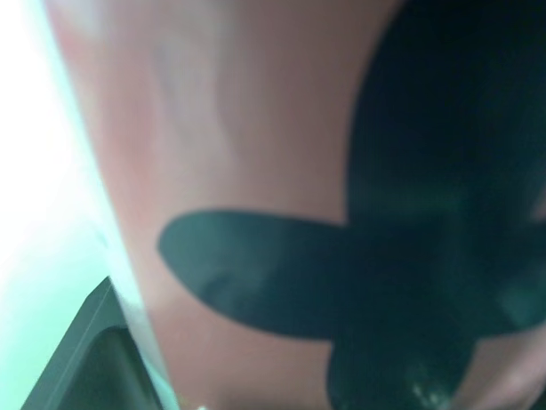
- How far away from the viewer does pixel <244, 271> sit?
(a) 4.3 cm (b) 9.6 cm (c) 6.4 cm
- c
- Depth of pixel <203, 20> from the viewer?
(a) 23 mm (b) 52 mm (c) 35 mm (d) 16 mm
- b
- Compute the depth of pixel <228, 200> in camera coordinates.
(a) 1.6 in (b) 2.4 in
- b
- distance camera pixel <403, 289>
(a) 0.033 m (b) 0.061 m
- b
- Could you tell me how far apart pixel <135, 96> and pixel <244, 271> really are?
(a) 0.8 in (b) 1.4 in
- b
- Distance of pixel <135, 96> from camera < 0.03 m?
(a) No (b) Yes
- a
